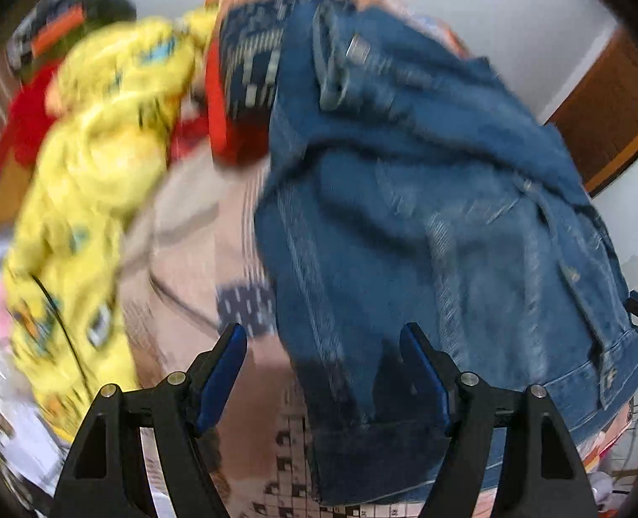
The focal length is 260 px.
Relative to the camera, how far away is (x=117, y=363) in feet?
0.578

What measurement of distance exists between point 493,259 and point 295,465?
0.643 ft

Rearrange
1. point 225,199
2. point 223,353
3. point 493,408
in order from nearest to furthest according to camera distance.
point 493,408 → point 223,353 → point 225,199

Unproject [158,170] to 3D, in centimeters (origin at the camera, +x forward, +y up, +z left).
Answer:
(20.0, 8.4, 15.2)

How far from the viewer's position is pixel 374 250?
0.504ft

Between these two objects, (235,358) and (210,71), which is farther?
(210,71)

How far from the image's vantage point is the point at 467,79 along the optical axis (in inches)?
8.15

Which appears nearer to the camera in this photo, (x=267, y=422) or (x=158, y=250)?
(x=267, y=422)

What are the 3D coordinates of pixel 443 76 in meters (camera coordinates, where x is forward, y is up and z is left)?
(0.195, 0.189, -0.128)

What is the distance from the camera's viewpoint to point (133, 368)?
0.182 metres

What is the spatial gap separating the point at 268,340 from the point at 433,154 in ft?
0.625

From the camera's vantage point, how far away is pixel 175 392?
64 mm

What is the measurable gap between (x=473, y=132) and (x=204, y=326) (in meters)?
0.289

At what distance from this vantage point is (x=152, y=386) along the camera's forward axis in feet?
0.572

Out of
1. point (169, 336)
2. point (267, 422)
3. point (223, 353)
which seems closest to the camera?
point (223, 353)

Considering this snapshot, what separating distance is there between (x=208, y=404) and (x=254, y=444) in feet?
0.371

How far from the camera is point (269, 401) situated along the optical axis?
0.513 feet

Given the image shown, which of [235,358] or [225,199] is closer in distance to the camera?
[235,358]

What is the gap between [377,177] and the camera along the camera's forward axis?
171 millimetres

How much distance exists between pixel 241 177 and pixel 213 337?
142 millimetres

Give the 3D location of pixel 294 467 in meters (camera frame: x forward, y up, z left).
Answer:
(0.136, -0.145, 0.018)

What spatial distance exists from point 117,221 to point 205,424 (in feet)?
0.726

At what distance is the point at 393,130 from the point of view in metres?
0.178
